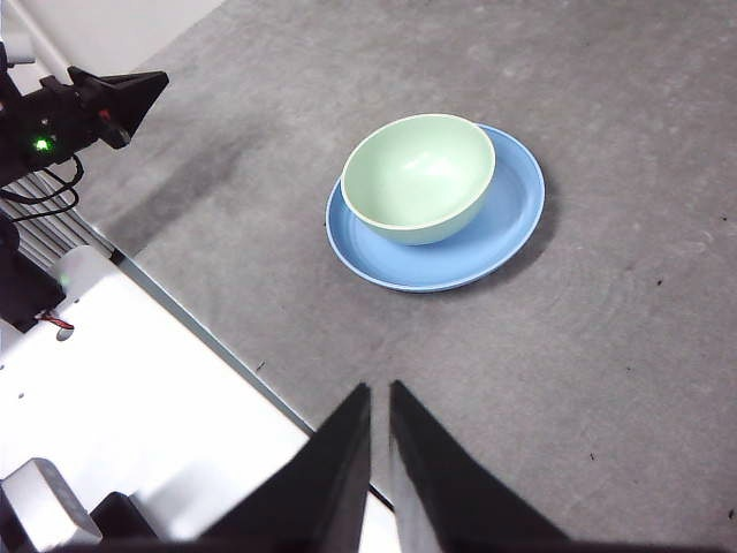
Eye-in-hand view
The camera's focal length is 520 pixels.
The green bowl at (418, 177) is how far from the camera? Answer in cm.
~50.2 centimeters
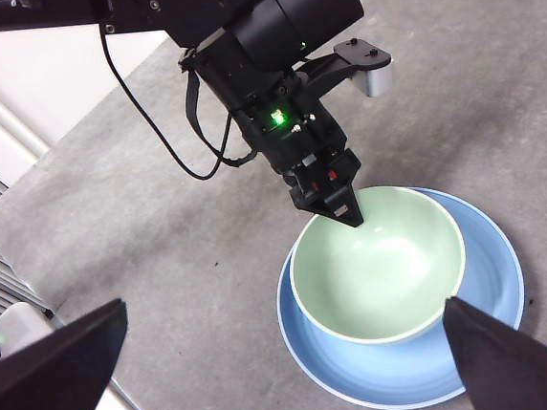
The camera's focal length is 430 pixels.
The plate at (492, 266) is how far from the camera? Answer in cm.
~34.3 centimeters
